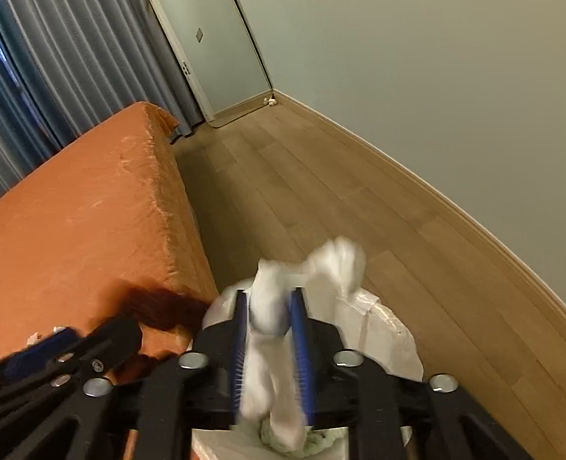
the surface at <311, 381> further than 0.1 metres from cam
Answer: No.
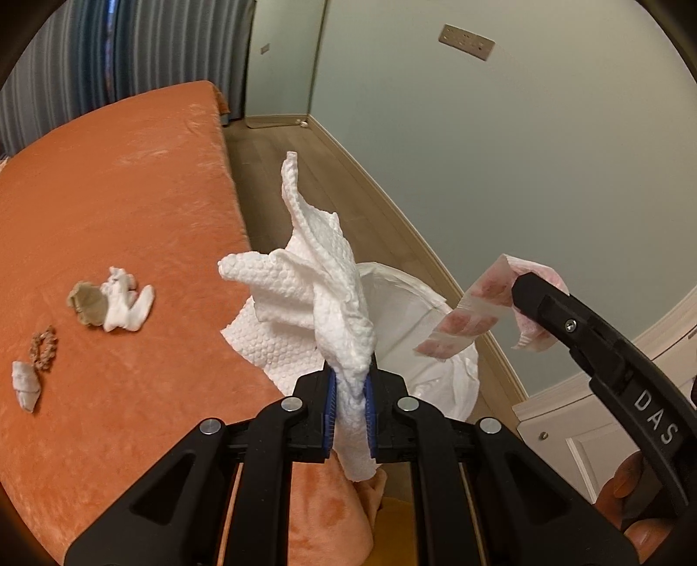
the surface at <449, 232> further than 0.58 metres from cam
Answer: Yes.
